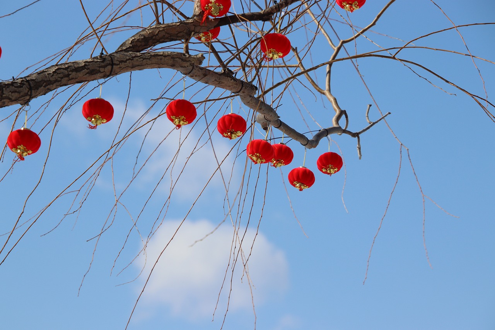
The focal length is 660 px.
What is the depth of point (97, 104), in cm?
395.1
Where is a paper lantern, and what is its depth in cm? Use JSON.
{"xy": [24, 142], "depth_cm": 389.2}
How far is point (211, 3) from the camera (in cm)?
363.5
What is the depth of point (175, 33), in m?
3.70
